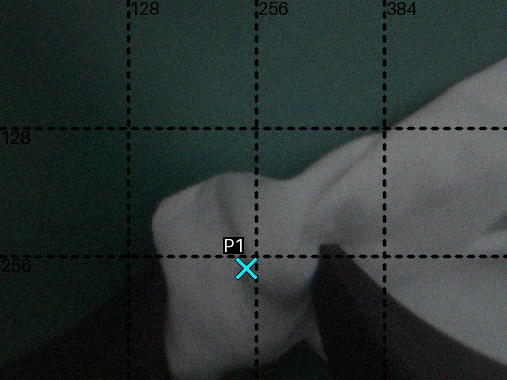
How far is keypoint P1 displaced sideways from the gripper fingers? My estimate is 3 millimeters left.
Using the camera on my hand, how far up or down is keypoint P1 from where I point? It's 8 millimeters up.
